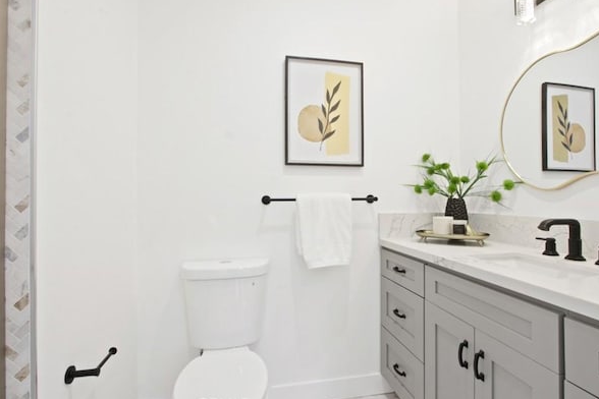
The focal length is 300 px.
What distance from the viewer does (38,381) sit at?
0.76m

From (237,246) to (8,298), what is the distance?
0.86 m

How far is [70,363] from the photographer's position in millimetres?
905

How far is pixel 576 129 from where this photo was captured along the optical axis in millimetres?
1147

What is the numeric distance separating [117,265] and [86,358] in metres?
0.34

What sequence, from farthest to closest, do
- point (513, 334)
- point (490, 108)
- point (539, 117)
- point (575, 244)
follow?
point (490, 108), point (539, 117), point (575, 244), point (513, 334)

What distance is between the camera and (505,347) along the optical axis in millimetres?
835

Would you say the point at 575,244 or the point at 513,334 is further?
the point at 575,244

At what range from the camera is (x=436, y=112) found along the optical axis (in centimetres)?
170

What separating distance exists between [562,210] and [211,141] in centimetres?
158

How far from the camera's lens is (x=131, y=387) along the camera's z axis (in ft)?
4.50

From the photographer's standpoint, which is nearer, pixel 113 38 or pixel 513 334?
pixel 513 334

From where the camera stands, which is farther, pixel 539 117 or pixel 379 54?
pixel 379 54

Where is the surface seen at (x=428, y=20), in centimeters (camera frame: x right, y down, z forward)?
(75, -104, 168)

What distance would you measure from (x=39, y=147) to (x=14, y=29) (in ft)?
0.90

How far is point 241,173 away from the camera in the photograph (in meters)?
1.50

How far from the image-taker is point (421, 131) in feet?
5.50

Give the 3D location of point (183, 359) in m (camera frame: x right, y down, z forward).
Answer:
(-0.56, 0.78, 1.46)

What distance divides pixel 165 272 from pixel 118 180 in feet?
1.58

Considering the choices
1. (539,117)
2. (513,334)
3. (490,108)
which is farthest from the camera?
(490,108)

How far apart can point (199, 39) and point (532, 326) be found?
172 cm

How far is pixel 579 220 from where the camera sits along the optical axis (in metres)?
1.13

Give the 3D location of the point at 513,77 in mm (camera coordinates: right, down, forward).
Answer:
(1043, -592, 1400)
